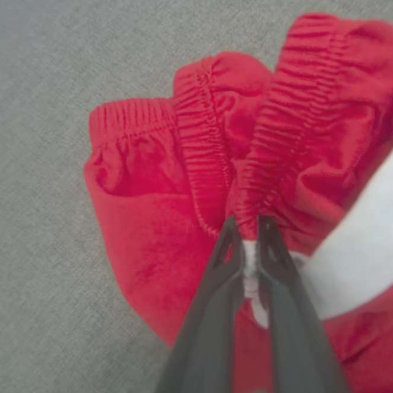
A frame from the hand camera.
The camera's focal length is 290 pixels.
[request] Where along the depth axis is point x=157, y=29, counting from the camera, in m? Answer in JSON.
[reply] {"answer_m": 0.168}
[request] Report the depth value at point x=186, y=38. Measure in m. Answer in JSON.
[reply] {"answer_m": 0.164}
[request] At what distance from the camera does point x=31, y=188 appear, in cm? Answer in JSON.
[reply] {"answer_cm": 15.5}
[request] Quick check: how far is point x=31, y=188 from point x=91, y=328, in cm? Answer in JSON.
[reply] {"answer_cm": 7.1}
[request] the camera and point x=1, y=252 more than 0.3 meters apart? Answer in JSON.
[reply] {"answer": false}
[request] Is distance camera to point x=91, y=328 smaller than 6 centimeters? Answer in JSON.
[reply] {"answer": false}
